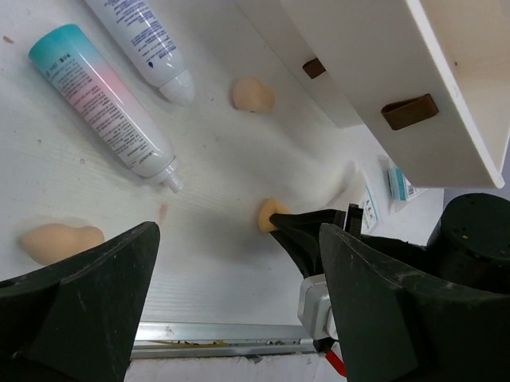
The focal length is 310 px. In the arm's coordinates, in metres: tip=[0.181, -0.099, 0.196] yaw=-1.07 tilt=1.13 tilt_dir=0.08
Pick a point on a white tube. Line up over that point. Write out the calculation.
White tube: pixel (150, 43)
Spot straight below the gripper: (115, 225)
Offset right in the image ≈ 0.009 m
Offset up in the image ≈ 0.158 m
Image right, in the arm's axes = (cos(yaw), sin(yaw)) = (cos(-1.07), sin(-1.07)) = (0.480, -0.877)
Image up, in the arm's axes = (-sin(yaw), cos(yaw)) = (0.877, 0.480)
Move = offset right × image right + offset up × image up = 0.009 × (0.480, -0.877) + 0.158 × (0.877, 0.480) = (0.143, 0.068) m
New position = tip + move = (0.181, -0.099) + (0.143, 0.068) = (0.324, -0.031) m
Distance to move = √(0.143² + 0.068²) = 0.158 m
Lined up to begin with (within 0.02 m)? 0.158 ≥ 0.02, so no
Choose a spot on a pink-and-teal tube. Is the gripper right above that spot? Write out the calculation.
Pink-and-teal tube: pixel (99, 107)
Spot straight below the gripper: (115, 225)
Offset right in the image ≈ -0.029 m
Offset up in the image ≈ 0.093 m
Image right, in the arm's axes = (cos(yaw), sin(yaw)) = (cos(-1.07), sin(-1.07)) = (0.480, -0.877)
Image up, in the arm's axes = (-sin(yaw), cos(yaw)) = (0.877, 0.480)
Move = offset right × image right + offset up × image up = -0.029 × (0.480, -0.877) + 0.093 × (0.877, 0.480) = (0.068, 0.070) m
New position = tip + move = (0.181, -0.099) + (0.068, 0.070) = (0.249, -0.029) m
Distance to move = √(0.068² + 0.070²) = 0.098 m
Lined up (within 0.02 m)? 0.098 ≥ 0.02, so no
